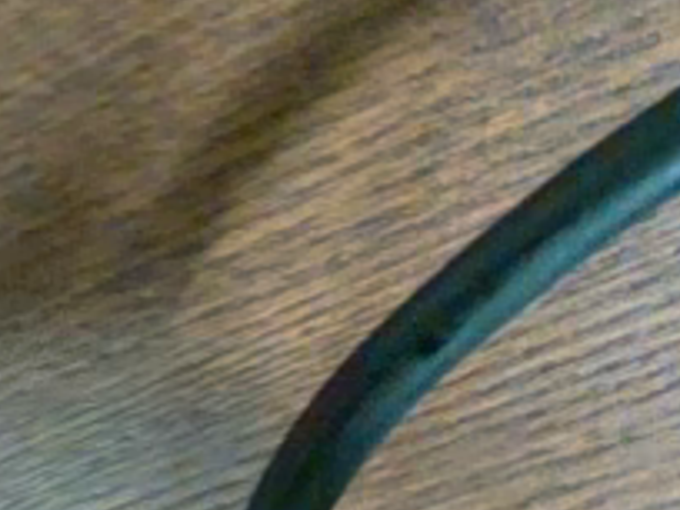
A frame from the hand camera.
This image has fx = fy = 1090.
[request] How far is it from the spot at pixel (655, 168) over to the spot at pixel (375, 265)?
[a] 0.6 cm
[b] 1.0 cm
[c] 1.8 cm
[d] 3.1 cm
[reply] [d]
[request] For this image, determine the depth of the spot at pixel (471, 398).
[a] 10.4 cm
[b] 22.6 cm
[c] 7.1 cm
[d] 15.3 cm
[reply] [a]
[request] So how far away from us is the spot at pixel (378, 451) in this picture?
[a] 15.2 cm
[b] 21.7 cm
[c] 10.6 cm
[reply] [c]
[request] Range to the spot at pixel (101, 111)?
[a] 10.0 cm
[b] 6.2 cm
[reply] [a]
